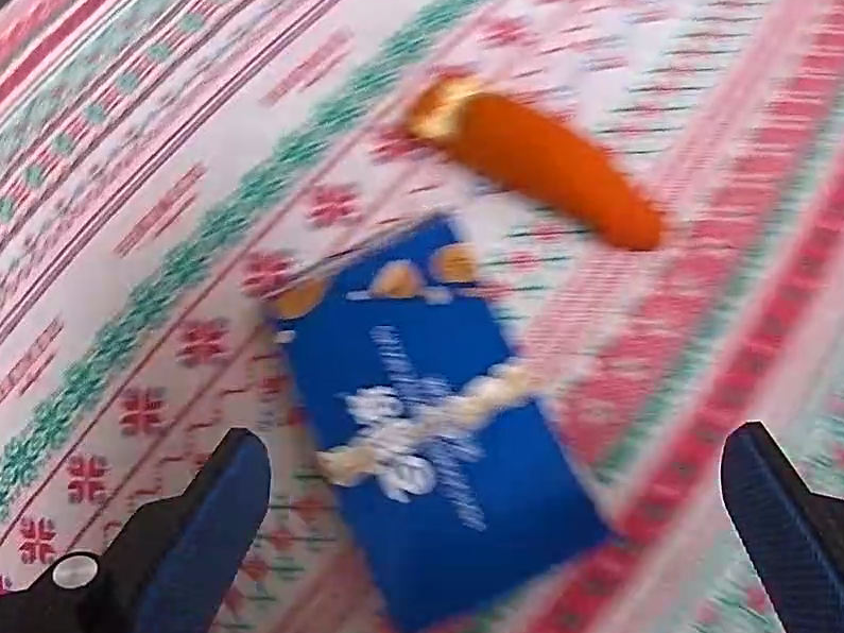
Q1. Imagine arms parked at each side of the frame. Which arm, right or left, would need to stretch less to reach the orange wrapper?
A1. right

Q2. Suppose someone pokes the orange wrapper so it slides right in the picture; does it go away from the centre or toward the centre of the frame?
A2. away from the centre

